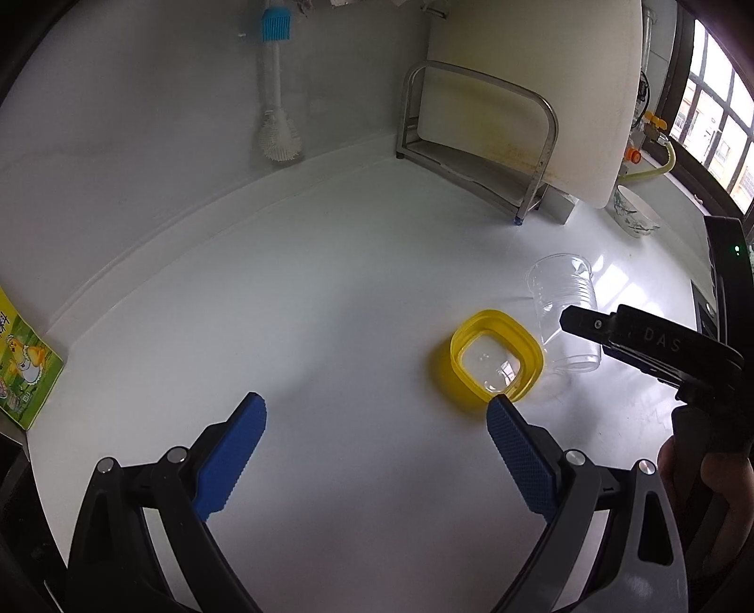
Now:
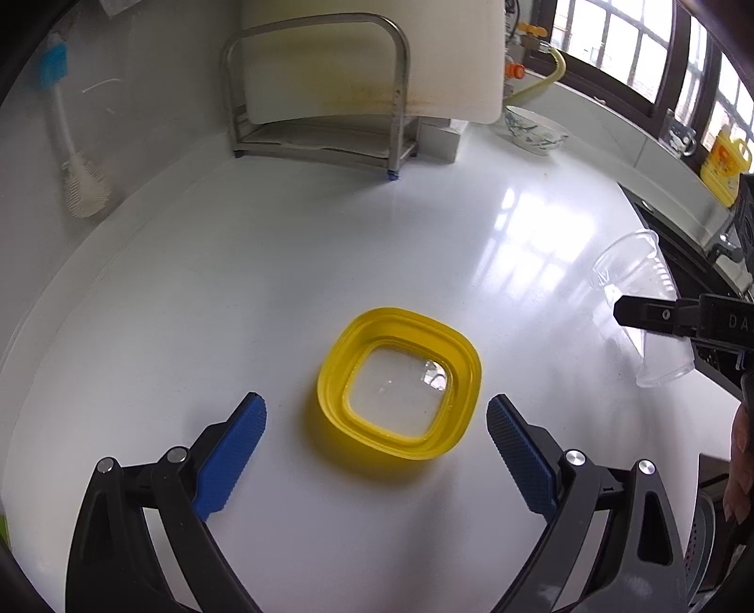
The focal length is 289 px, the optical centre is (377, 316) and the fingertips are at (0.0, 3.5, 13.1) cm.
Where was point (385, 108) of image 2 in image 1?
[528, 170]
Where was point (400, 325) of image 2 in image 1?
[504, 325]
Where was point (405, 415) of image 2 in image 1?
[489, 380]
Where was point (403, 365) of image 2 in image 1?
[496, 351]
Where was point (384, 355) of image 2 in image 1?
[487, 340]
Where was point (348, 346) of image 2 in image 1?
[470, 326]
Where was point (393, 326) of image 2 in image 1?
[499, 324]
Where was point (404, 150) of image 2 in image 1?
[531, 204]
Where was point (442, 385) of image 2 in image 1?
[515, 372]
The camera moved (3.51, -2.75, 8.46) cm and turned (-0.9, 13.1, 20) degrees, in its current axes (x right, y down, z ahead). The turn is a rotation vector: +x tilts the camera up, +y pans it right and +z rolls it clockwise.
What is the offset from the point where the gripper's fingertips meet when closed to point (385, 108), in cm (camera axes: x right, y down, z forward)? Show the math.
Same point in image 1: (528, 170)
Lens distortion: too large to triangulate
Depth by eye ≈ 21.0 cm
Right of the camera ≈ 0.8 cm
Down from the camera ≈ -18.6 cm
Offset = (right, down, depth) − fingertips = (0.8, -18.6, 21.0) − (0.0, 3.5, 13.1) = (0.8, -22.1, 7.9) cm
If I closed now, would that point be between the fingertips? no
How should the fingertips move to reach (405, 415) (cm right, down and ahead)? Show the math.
Same point in image 1: (489, 380)
Lens distortion: small
Corrected for the turn = (489, 380) rotated by (0.9, -13.1, -20) degrees = (432, 343)
Disparity in y = 343 − 415 = -72 px
Pixels from centre = 343 − 316 = 27 px
Depth = (focal length × move down − pixels from centre × move ahead) / disparity = (289 × (-2.75) − 27 × 8.46) / (-72) = (-794.75 − 228.42) / (-72) = -1023.17 / (-72) = 14.2 cm
Right of the camera = (x − centre x) × depth / focal length = (405 − 377) × 14.2 / 289 = 1.4 cm
Down from the camera = (y − centre y) × depth / focal length = (415 − 316) × 14.2 / 289 = 4.9 cm
Offset = (right, down, depth) − fingertips = (1.4, 4.9, 14.2) − (0.0, 3.5, 13.1) = (1.4, 1.4, 1.1) cm
If I closed now, would that point be between the fingertips? no
